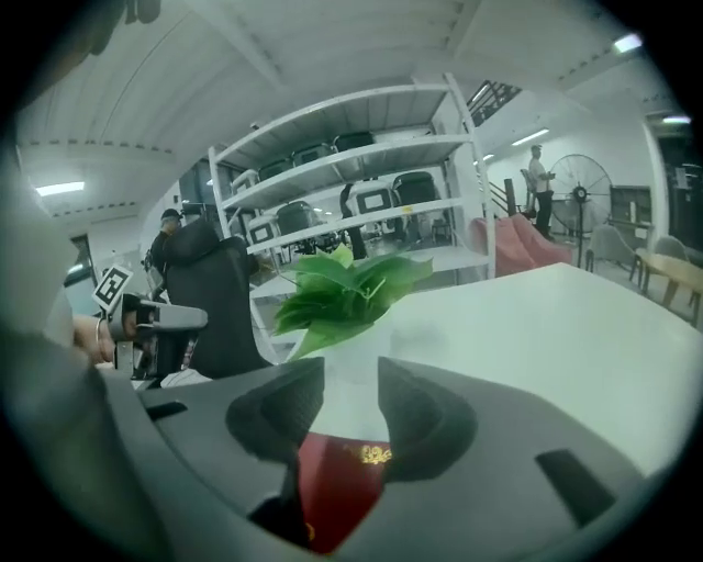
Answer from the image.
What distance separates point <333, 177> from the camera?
Looks like 4.0 feet.
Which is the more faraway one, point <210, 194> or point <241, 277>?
My answer is point <210, 194>.
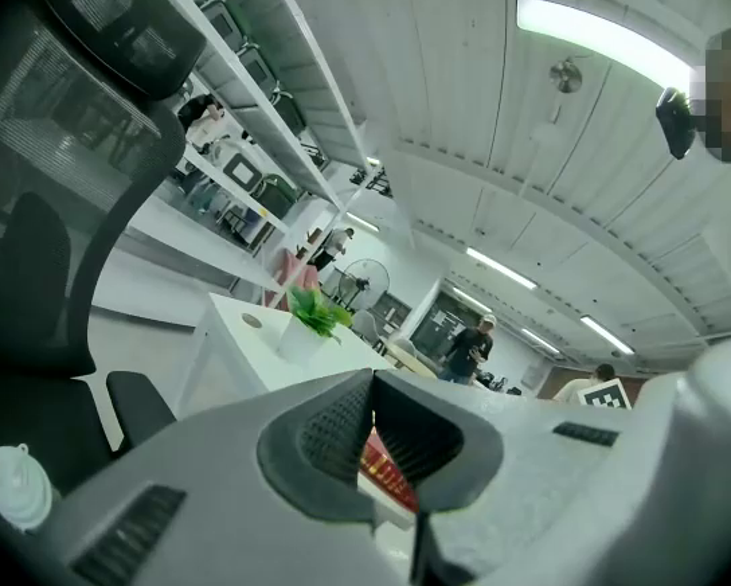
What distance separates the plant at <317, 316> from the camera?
Looks like 1.4 feet.
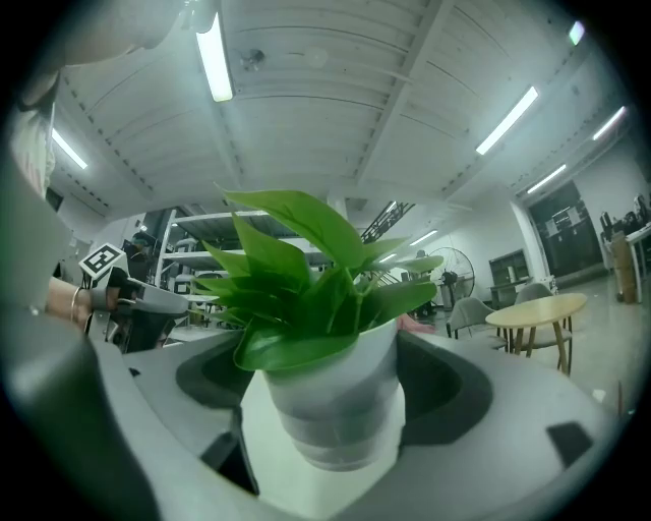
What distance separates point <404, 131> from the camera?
Looks like 5.0 feet.
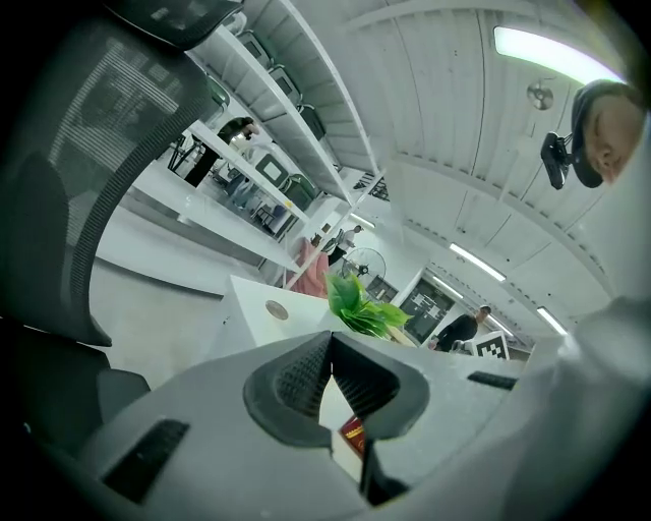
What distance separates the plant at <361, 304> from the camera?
Looks like 0.9 feet.
